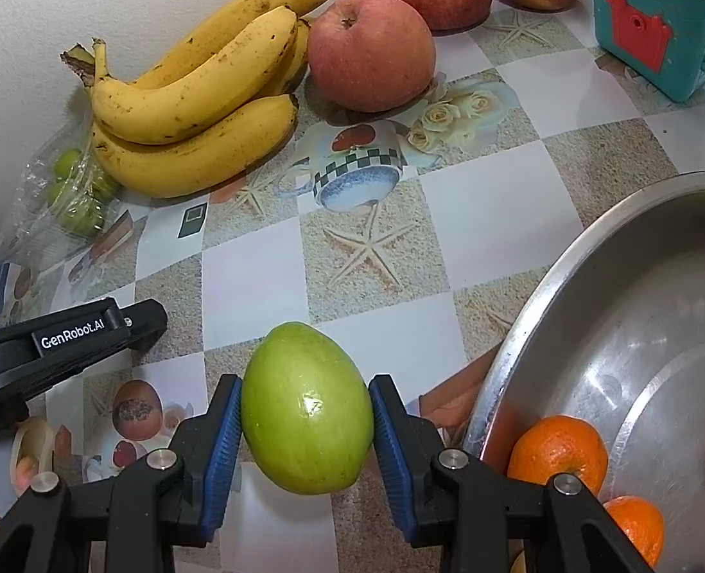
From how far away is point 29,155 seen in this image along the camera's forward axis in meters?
0.33

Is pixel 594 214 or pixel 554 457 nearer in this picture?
pixel 554 457

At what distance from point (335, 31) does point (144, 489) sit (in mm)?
205

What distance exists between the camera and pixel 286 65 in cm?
21.2

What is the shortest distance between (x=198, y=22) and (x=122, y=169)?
0.14m

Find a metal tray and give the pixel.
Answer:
[644, 306]

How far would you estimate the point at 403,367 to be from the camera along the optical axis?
159 millimetres

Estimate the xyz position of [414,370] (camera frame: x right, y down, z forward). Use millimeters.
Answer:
(26, 34, 157)

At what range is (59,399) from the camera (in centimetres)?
24.3

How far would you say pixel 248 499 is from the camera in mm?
164

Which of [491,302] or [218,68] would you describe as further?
[218,68]

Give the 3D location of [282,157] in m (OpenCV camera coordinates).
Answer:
(-0.042, -0.080, 0.229)

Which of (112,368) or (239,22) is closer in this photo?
(239,22)

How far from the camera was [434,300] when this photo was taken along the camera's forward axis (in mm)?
164

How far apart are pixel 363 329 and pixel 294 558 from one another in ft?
0.36

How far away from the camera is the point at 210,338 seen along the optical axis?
20.0cm

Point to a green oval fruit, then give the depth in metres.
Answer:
[307,421], 0.093 metres

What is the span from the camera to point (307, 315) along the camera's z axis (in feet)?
0.60
